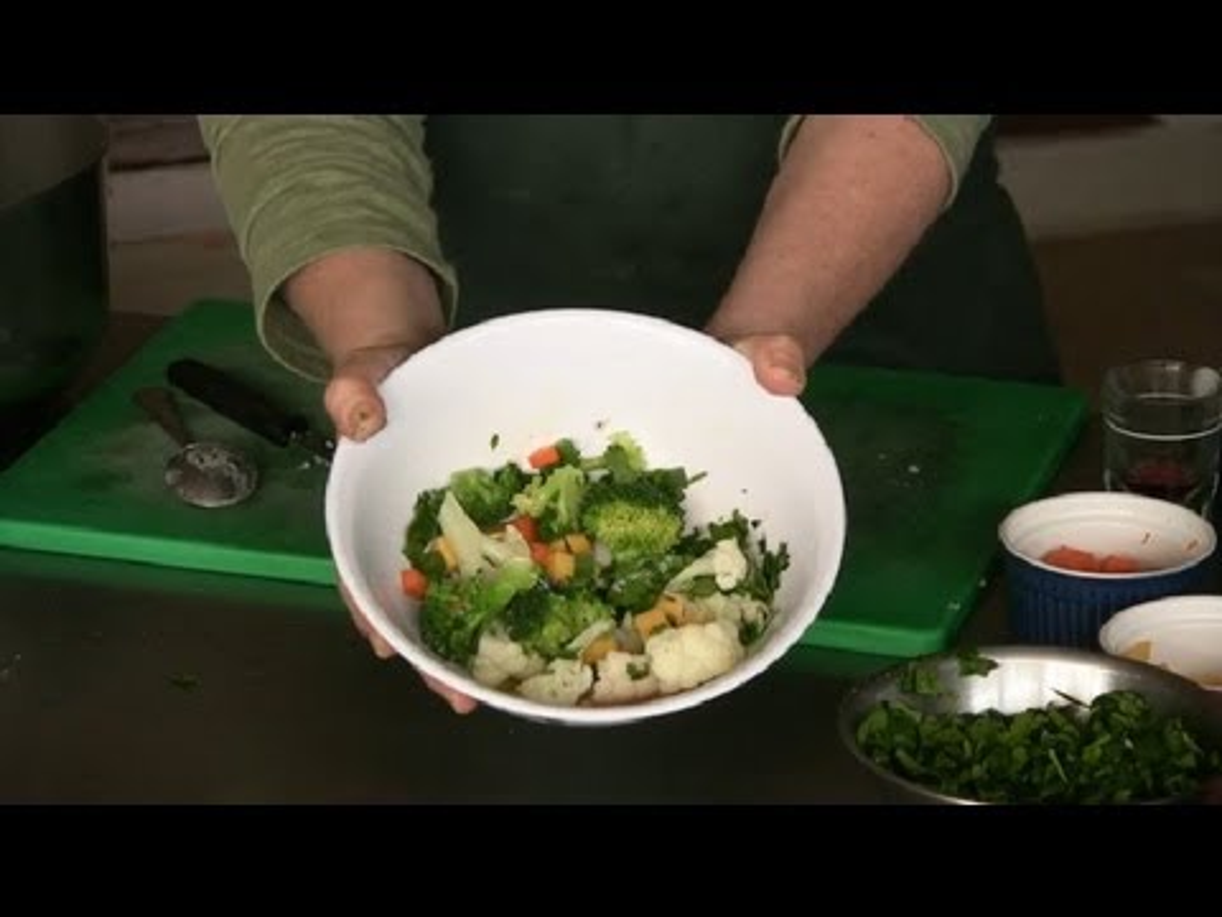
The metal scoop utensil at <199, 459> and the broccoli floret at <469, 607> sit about 0.28 m from each other.
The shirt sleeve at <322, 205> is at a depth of 1.91 m.
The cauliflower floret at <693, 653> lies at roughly 1.64 m from the camera.
